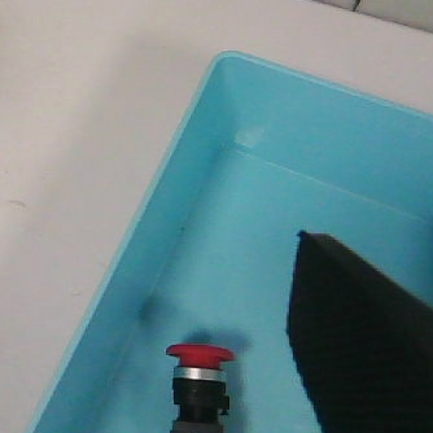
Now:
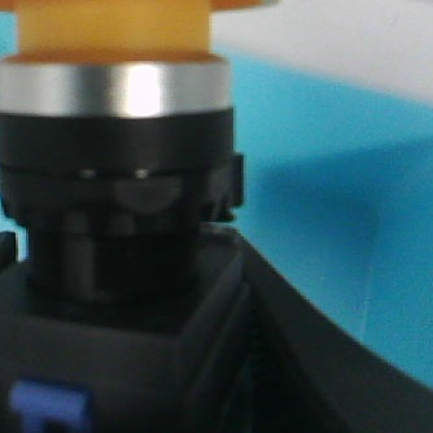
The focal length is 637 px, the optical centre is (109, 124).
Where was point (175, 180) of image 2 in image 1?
moved
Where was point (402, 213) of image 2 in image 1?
out of view
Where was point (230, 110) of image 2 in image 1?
moved
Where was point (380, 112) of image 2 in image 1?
out of view
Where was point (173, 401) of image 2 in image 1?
moved
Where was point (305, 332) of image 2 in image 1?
on the gripper
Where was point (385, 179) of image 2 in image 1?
out of view
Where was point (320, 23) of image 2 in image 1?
out of view
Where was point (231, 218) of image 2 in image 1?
on the gripper
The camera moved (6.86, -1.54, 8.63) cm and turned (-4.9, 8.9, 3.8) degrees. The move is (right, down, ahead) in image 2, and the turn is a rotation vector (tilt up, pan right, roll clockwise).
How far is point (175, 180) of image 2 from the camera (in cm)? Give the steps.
Match in image 1: it moved, so can't triangulate
Estimated depth ≈ 7.7 cm
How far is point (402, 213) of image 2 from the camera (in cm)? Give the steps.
Match in image 1: out of view, so can't triangulate
Estimated depth ≈ 32.4 cm
